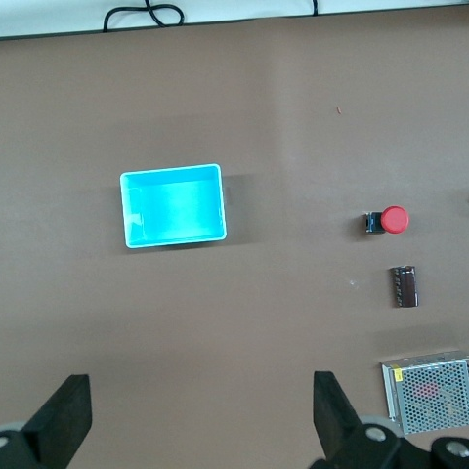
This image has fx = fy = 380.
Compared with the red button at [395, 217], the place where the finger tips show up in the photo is lower.
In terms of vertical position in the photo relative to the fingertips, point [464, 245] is further up.
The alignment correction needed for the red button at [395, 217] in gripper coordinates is 24.1 cm right and 6.0 cm up.
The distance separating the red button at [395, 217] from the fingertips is 44.0 cm.
